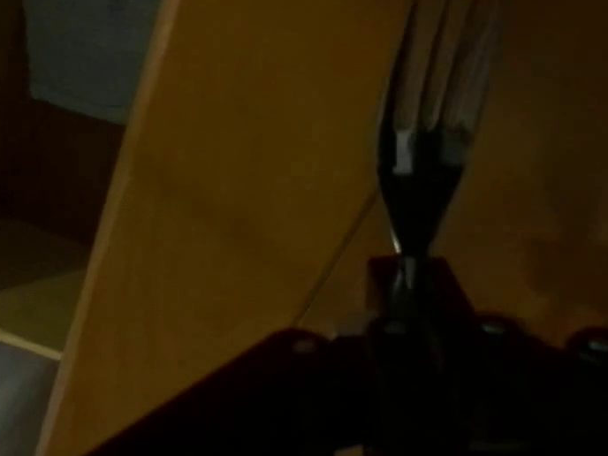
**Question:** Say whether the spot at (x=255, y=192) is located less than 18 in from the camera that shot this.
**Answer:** yes

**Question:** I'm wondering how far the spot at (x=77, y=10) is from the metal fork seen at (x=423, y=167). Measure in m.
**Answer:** 0.382 m

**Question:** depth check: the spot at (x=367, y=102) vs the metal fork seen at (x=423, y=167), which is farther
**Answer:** the spot at (x=367, y=102)

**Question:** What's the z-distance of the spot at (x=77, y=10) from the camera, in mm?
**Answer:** 451 mm

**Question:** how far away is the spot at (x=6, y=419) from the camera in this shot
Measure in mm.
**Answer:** 1044 mm

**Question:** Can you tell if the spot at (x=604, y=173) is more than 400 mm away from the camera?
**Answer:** no

